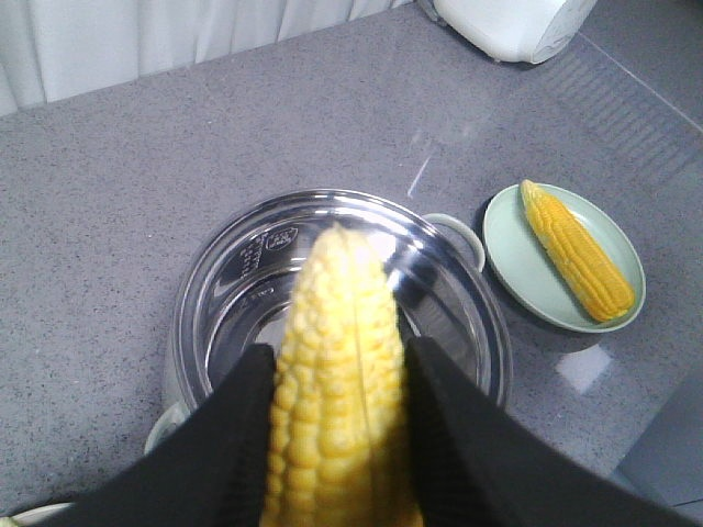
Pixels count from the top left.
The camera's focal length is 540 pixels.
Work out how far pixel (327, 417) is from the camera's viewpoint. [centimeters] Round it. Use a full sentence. Looking through the camera, pixel (327, 417) is about 8 centimeters away.
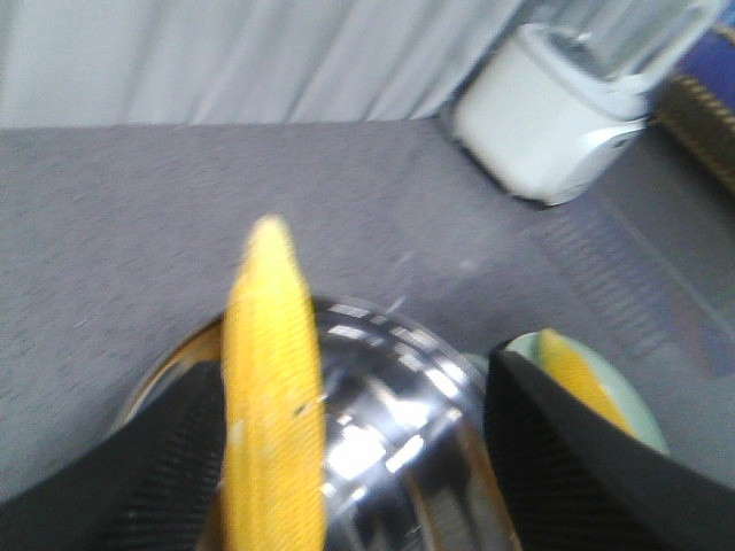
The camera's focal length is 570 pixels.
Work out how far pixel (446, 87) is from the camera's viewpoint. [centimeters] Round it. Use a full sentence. Looking through the camera, pixel (446, 87) is about 80 centimeters away.
